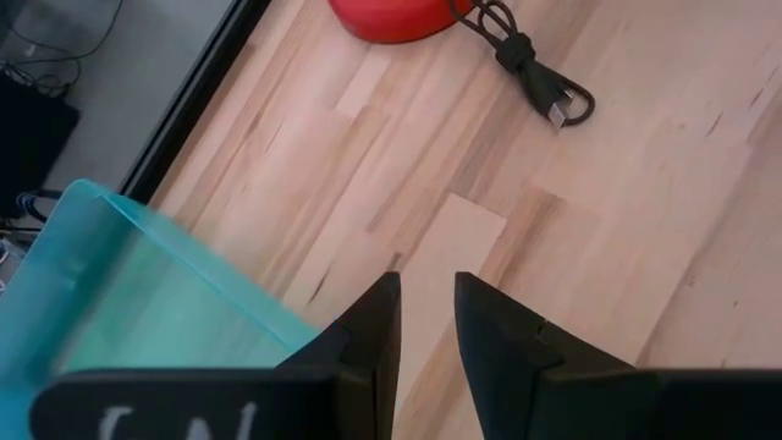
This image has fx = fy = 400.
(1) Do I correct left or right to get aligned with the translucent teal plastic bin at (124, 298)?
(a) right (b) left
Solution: b
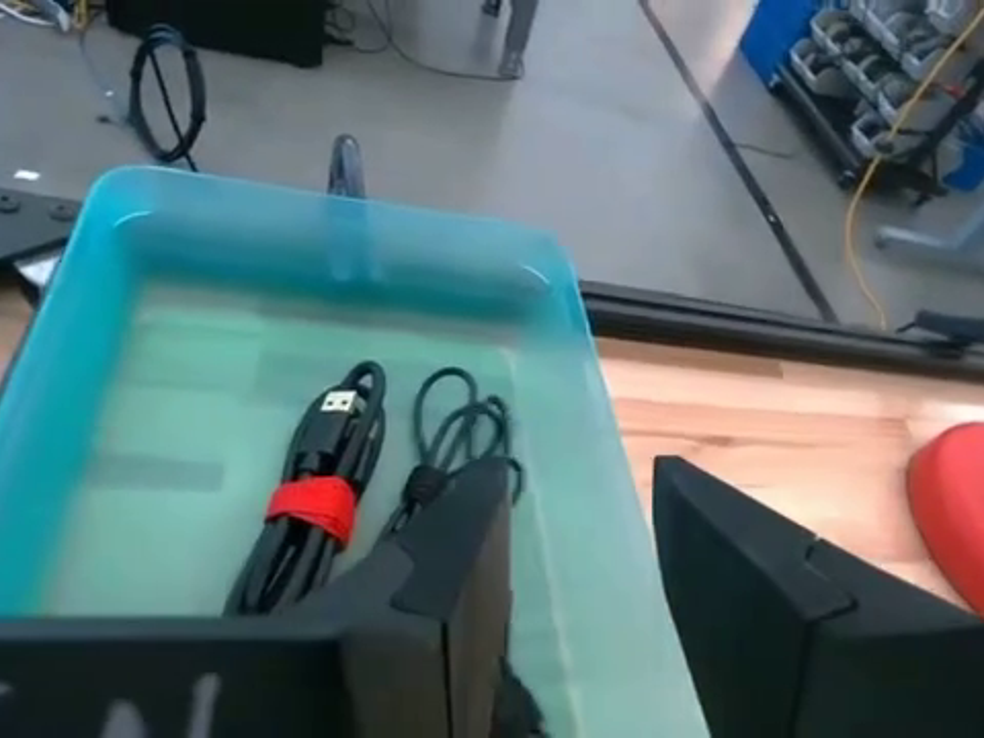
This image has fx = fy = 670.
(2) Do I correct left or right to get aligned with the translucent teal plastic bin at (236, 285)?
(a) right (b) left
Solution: b
